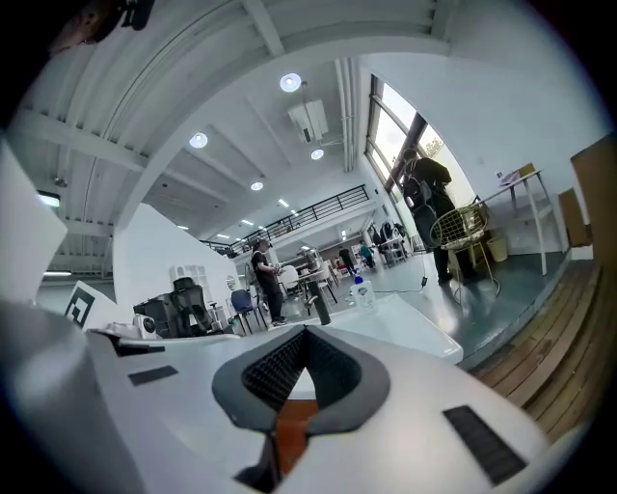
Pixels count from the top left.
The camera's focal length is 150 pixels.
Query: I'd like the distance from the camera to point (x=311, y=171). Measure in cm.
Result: 654.5 centimeters
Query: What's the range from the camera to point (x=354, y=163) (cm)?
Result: 573.5 centimeters
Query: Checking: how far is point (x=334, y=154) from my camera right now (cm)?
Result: 580.0 centimeters
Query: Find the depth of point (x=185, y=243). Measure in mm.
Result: 3519 millimeters
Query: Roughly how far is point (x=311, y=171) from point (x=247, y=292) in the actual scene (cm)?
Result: 627.4 centimeters
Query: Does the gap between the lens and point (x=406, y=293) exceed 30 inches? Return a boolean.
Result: True
